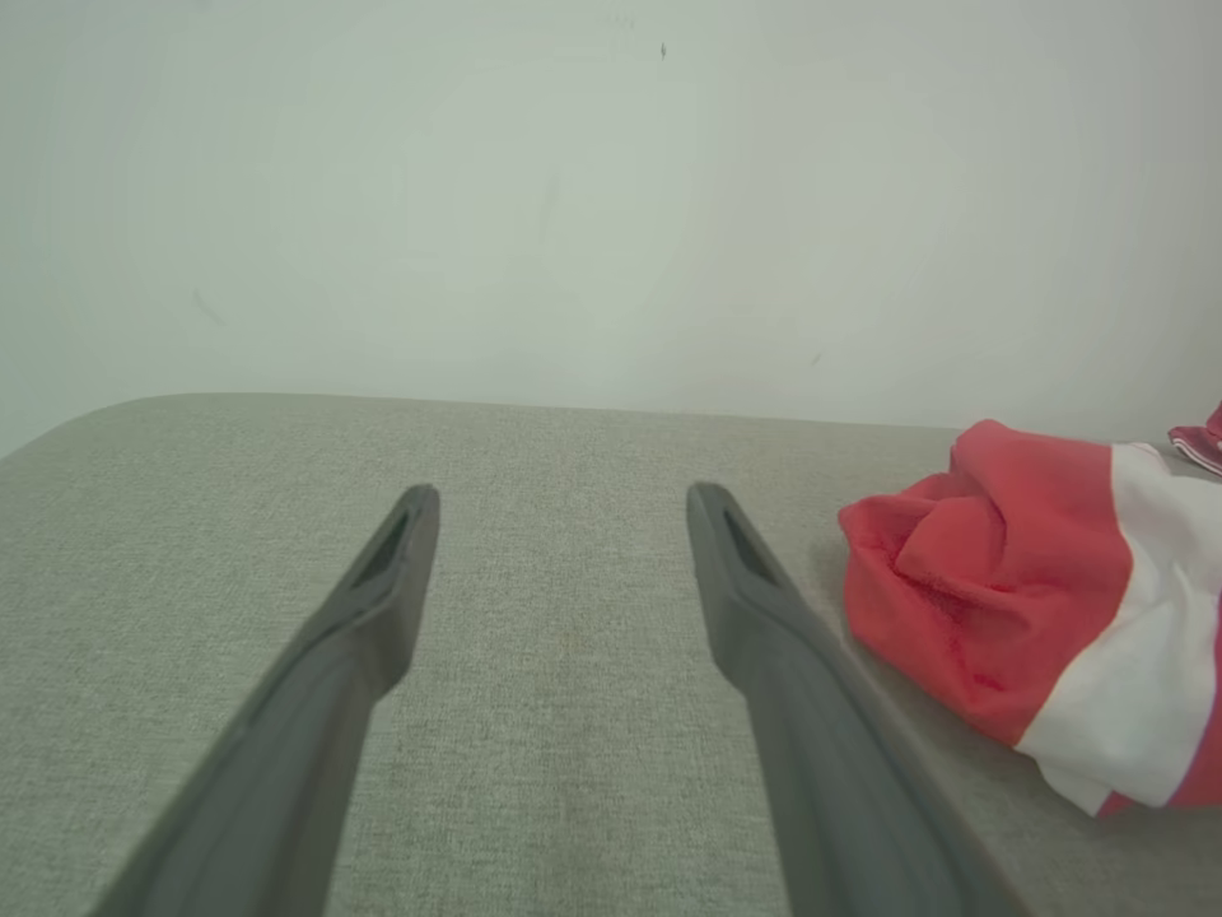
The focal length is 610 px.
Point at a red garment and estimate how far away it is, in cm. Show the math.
Location: (1118, 606)
Edges: (1104, 446), (1104, 806)
Span in the image = 806 - 446 = 360 px
Real span ~ 12.5 cm
Distance from the camera = focal length * real span / span in the image = 610 * 12.5 / 360 = 21.2 cm
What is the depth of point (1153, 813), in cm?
19.2
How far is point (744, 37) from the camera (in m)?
0.47
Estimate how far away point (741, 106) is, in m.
0.49
